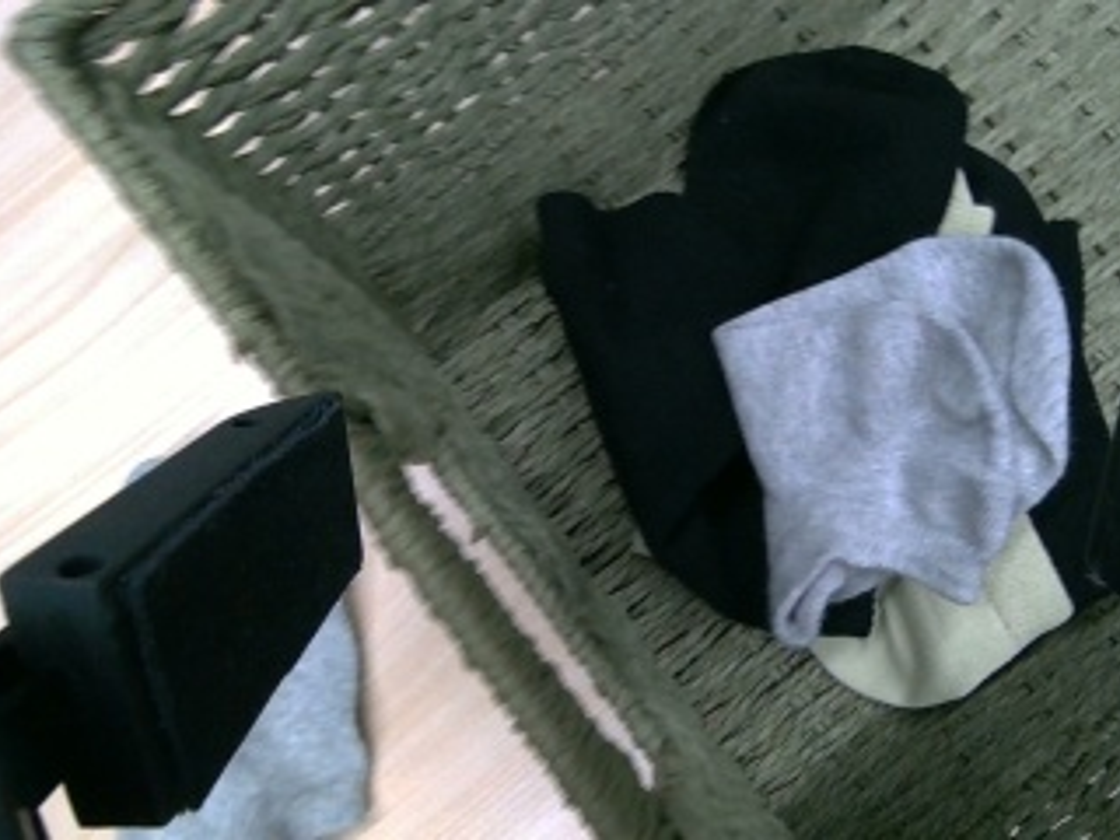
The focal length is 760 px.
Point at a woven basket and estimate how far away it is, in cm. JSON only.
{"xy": [334, 141], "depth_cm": 19.4}
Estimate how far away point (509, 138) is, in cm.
24.2
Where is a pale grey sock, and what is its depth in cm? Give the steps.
Position in the image: (894, 369)
Opposite edges: (876, 259), (945, 595)
Apparent size = sqrt((945 - 876)^2 + (595 - 259)^2) = 343 px
Real size: about 8.1 cm
Depth = focal length * real size / apparent size = 760 * 8.1 / 343 = 17.9 cm
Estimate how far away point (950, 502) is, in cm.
17.5
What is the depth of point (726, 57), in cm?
24.1
